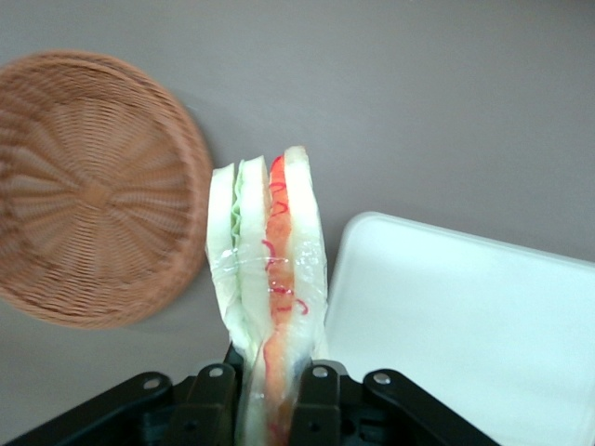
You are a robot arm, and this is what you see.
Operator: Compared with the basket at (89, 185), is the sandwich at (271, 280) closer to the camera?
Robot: yes
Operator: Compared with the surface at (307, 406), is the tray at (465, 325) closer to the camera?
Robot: no
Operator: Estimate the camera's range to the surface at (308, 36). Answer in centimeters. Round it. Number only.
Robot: 41
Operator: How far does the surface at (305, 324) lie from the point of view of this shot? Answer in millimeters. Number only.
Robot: 139
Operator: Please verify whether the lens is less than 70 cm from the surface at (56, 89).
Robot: yes
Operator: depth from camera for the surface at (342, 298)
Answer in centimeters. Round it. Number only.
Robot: 44
